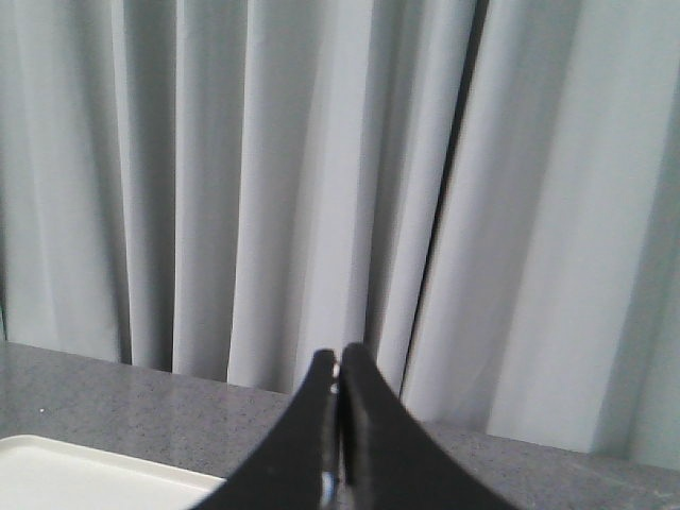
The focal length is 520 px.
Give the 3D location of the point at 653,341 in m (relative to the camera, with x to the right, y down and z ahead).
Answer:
(0.385, 0.120, 0.641)

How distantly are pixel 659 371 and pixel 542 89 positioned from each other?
0.371 metres

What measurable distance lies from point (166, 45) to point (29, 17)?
16.4 centimetres

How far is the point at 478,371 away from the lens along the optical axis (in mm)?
691

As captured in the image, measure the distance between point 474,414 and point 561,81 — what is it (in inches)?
17.10

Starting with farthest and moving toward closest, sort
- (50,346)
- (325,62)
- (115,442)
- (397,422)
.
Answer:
(50,346)
(325,62)
(115,442)
(397,422)

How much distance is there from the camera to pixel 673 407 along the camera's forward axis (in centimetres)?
64.4

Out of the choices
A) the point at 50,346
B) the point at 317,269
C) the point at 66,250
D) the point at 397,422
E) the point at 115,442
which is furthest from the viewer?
the point at 50,346

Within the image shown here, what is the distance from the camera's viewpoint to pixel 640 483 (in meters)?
0.591

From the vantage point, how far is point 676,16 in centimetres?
53.1

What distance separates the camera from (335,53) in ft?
2.035

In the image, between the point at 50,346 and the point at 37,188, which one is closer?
the point at 37,188

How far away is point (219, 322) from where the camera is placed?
2.508 feet

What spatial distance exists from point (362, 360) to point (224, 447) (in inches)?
21.35

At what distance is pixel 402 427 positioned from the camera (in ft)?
0.260

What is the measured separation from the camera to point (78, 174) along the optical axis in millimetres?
706

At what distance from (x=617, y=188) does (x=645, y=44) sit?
0.152m

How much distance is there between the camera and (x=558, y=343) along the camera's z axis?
2.119 ft

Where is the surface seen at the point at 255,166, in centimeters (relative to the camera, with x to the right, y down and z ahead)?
(-10.1, -9.5, 65.2)

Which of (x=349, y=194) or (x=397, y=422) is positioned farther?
(x=349, y=194)

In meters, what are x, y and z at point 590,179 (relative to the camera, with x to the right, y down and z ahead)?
(0.289, -0.073, 0.602)

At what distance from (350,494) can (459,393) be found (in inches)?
25.07
